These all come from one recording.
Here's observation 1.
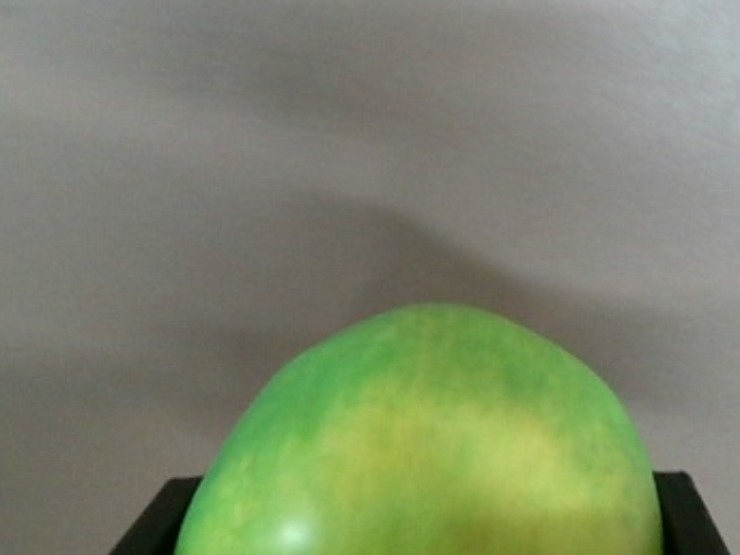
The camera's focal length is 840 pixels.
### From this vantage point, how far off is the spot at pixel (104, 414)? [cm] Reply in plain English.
The camera sees the spot at pixel (104, 414) at a depth of 26.7 cm.

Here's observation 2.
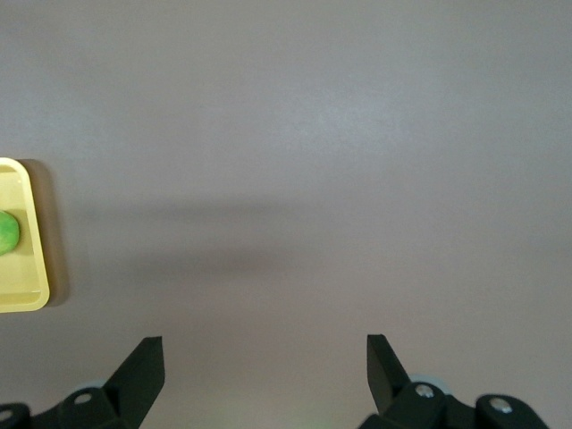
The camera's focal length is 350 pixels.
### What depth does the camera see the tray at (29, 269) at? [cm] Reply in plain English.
The tray at (29, 269) sits 61.3 cm from the camera.

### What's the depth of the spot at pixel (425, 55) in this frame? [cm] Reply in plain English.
The depth of the spot at pixel (425, 55) is 54.9 cm.

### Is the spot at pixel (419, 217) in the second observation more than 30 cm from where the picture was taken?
yes

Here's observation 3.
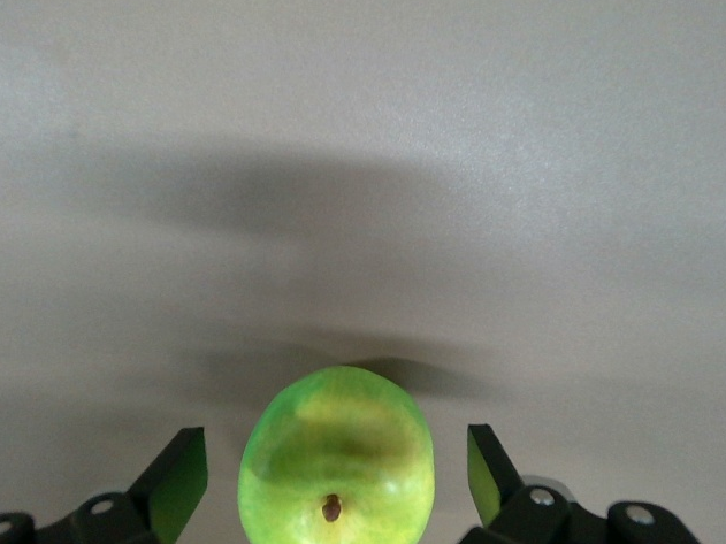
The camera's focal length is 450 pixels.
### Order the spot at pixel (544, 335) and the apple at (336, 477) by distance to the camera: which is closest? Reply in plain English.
In this photo, of the spot at pixel (544, 335) and the apple at (336, 477), the one closer to the camera is the apple at (336, 477).

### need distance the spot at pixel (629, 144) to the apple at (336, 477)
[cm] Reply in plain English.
A straight line from the spot at pixel (629, 144) to the apple at (336, 477) would be 17.9 cm long.

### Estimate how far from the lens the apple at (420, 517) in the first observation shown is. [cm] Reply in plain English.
The z-distance from the camera to the apple at (420, 517) in the first observation shown is 11.8 cm.

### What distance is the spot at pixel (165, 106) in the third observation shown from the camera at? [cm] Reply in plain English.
The distance between the camera and the spot at pixel (165, 106) in the third observation shown comes out to 19.5 cm.

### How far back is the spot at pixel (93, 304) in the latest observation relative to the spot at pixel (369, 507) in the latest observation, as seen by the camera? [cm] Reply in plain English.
Relative to the camera, the spot at pixel (93, 304) in the latest observation is deeper than the spot at pixel (369, 507) in the latest observation by 5.8 cm.

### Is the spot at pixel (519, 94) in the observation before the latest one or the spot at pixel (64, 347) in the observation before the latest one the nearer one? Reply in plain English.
Of the spot at pixel (519, 94) in the observation before the latest one and the spot at pixel (64, 347) in the observation before the latest one, nearest the camera position is the spot at pixel (519, 94) in the observation before the latest one.

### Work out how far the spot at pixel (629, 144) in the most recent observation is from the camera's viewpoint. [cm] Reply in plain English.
The depth at the spot at pixel (629, 144) in the most recent observation is 18.5 cm.

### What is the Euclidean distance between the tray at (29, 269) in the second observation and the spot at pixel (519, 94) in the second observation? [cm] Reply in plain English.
The distance of the tray at (29, 269) in the second observation from the spot at pixel (519, 94) in the second observation is about 89.2 cm.

